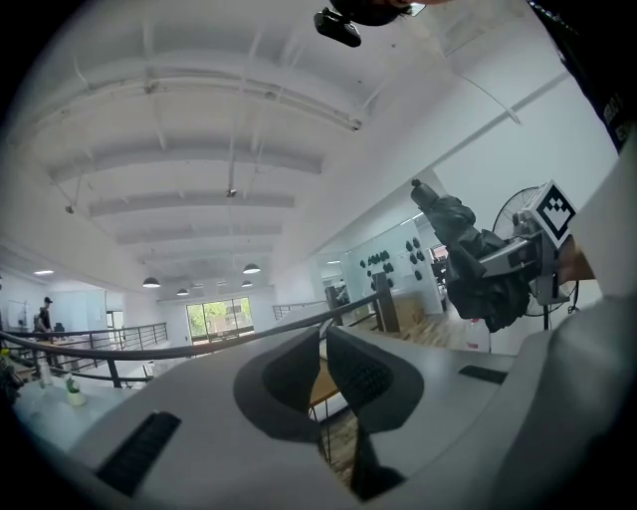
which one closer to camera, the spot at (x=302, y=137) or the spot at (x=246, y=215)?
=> spot at (x=302, y=137)
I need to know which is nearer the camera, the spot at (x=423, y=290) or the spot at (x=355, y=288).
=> spot at (x=423, y=290)
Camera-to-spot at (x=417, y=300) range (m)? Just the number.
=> 2.95
